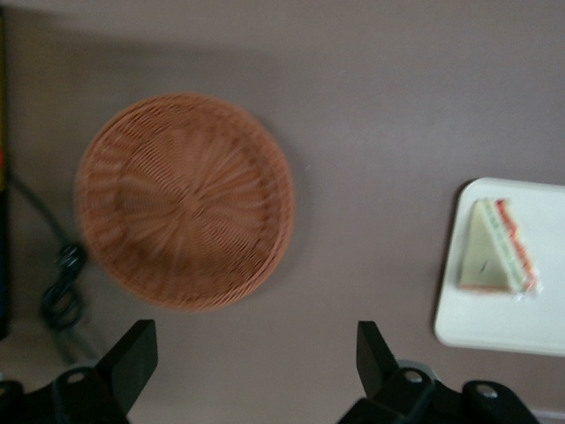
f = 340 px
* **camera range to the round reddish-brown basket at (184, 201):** 0.496m
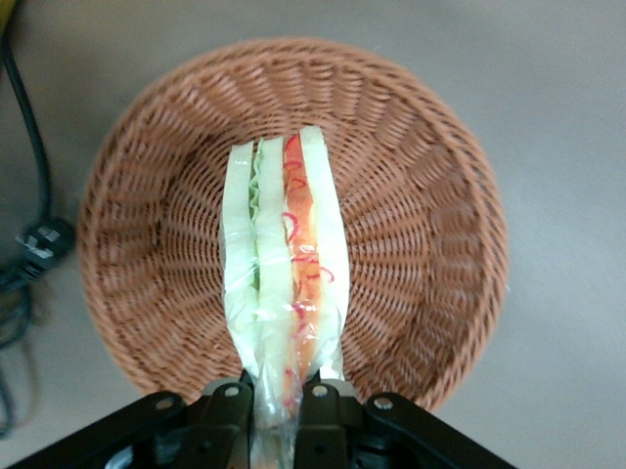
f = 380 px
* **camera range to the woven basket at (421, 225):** 0.285m
